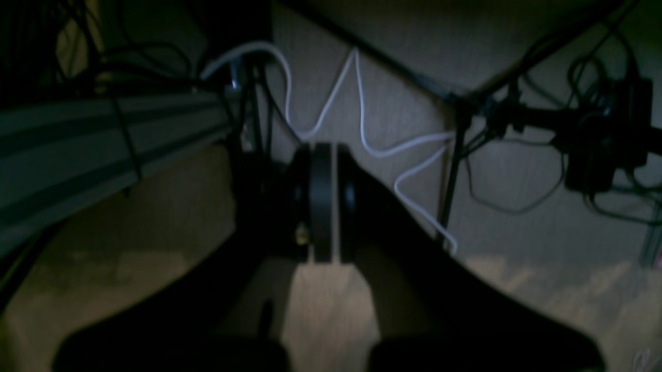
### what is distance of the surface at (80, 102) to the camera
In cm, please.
17.3 cm.

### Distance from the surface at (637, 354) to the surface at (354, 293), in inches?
43.3 in.

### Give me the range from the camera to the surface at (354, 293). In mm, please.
775 mm.

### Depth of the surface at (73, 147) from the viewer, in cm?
16.6 cm.

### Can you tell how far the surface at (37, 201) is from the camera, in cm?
14.2 cm.

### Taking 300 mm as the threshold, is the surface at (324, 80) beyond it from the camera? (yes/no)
Yes.

